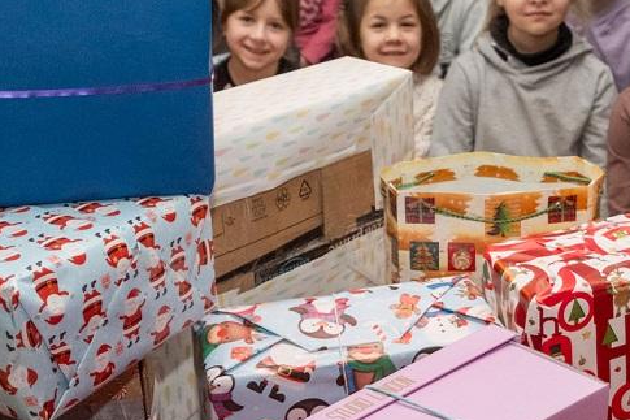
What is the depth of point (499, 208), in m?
1.99
